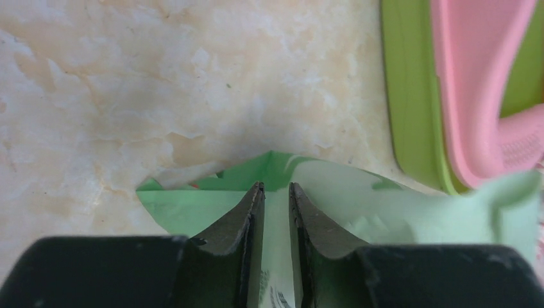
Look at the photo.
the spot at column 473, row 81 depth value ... 25.9 centimeters
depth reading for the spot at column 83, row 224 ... 20.0 centimeters
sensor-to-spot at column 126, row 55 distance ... 20.9 centimeters
